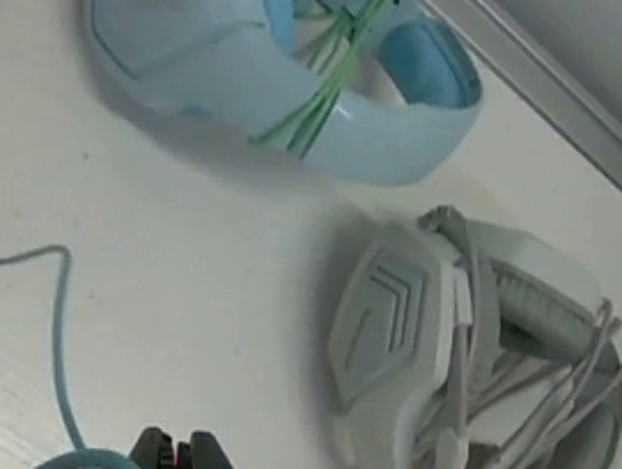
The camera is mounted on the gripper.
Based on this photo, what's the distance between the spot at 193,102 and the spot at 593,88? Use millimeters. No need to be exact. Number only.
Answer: 380
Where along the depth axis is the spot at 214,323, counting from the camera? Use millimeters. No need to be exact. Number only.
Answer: 496
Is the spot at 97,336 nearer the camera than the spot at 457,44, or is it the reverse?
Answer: spot at 97,336
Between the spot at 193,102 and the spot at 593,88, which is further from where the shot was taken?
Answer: spot at 593,88
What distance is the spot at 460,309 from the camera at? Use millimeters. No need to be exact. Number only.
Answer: 461
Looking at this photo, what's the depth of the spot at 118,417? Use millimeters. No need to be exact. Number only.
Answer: 459
